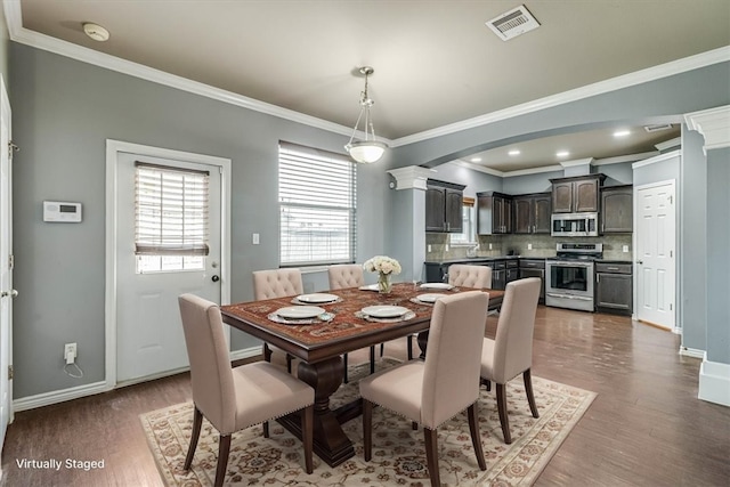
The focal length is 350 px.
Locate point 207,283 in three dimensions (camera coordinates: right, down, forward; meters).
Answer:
(-1.56, 0.39, 3.46)

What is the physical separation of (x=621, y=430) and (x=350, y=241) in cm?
332

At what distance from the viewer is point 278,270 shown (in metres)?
3.15

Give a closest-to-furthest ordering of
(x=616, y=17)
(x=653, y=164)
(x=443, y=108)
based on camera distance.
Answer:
1. (x=616, y=17)
2. (x=443, y=108)
3. (x=653, y=164)

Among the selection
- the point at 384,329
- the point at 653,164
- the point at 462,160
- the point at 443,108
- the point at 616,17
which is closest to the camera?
the point at 384,329

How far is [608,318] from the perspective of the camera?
18.3 ft

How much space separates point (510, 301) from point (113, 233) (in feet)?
10.1

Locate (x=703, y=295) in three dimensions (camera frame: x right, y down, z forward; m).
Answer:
(3.36, 0.52, 3.48)

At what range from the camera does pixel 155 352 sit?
3.13 m

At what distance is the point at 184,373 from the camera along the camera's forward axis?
329 cm

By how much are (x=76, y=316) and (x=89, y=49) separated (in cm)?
209

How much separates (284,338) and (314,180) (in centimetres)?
292

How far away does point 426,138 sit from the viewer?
4.74 metres

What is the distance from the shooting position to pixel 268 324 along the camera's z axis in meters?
1.93

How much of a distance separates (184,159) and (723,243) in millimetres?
4534

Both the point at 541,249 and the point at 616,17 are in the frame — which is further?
the point at 541,249

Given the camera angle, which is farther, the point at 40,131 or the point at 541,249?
the point at 541,249

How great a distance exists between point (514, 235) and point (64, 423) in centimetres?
771

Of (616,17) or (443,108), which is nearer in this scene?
(616,17)

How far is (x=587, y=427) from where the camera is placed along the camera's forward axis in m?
2.35

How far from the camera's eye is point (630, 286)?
567 cm

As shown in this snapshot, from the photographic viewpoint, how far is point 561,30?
248cm

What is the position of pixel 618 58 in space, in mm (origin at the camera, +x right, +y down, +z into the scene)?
(2051, -1493, 2834)
